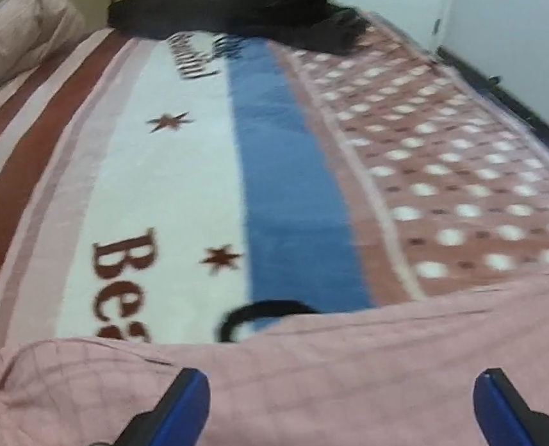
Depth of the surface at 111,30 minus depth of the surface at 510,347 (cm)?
66.4 centimetres
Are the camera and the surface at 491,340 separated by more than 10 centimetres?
Yes
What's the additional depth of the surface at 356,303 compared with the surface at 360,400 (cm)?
7.6 centimetres
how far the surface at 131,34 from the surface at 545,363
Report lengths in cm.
93.3 centimetres
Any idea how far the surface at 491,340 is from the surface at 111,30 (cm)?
101.6 centimetres
